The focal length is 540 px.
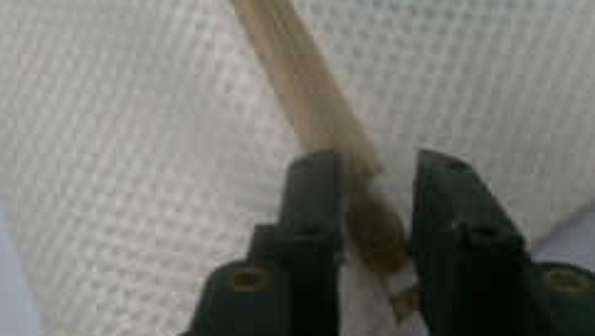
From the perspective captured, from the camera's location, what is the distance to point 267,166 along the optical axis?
0.118 metres

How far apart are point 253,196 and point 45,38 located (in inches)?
3.11

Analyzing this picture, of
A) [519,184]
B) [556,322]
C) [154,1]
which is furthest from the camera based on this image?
[154,1]

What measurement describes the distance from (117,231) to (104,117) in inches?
1.17

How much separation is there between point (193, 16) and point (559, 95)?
0.087 metres

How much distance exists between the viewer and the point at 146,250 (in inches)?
4.63

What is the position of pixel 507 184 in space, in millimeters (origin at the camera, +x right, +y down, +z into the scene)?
(44, 3, 110)

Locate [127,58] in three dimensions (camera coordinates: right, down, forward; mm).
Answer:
(-43, -28, 138)

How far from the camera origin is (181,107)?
0.128 meters

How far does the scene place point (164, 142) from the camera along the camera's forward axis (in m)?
0.126

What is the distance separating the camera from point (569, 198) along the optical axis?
107mm

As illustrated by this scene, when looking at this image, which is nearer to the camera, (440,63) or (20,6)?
(440,63)

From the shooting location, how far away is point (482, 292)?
0.235 ft

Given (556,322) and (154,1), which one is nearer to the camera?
(556,322)

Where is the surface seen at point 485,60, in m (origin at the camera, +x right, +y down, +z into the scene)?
(0.042, -0.024, 0.119)

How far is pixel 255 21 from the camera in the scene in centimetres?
12.8

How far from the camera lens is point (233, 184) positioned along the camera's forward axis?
118 millimetres

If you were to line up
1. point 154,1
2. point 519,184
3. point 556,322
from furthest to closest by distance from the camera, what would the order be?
1. point 154,1
2. point 519,184
3. point 556,322

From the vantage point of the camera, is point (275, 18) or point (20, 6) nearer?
point (275, 18)

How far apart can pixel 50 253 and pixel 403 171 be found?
0.083 metres

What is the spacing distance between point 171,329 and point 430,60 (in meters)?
0.081

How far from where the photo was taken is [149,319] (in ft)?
0.378
